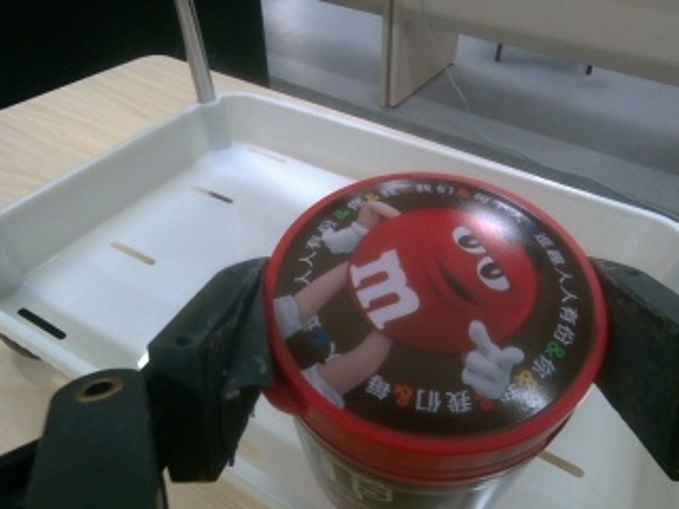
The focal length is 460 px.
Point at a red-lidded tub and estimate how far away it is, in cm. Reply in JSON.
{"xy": [436, 295], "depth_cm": 8.2}
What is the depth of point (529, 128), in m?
1.723
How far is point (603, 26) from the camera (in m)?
1.395
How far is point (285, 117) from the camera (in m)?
0.317
